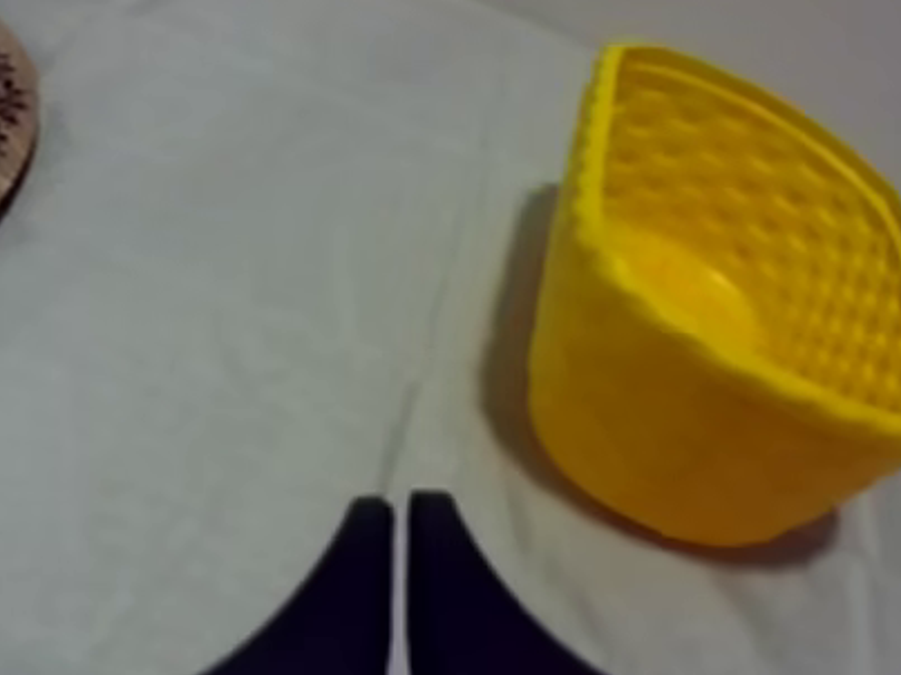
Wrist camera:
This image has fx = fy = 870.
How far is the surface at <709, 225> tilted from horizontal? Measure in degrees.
78 deg.
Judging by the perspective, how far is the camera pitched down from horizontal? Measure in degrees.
44 deg.
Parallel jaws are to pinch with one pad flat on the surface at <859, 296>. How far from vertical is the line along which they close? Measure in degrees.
77 deg.
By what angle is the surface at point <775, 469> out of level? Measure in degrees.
84 deg.
